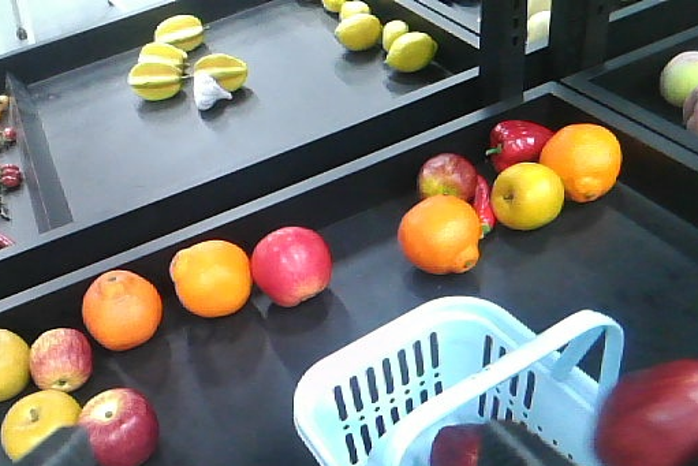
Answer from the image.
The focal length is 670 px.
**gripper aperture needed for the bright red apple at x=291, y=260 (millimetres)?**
93 millimetres

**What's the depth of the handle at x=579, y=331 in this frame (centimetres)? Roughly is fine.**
40 centimetres

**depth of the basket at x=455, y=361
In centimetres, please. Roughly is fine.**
60 centimetres

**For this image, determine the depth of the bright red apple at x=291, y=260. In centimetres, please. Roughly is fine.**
76 centimetres

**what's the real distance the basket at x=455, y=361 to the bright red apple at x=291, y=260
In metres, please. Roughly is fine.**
0.23 metres

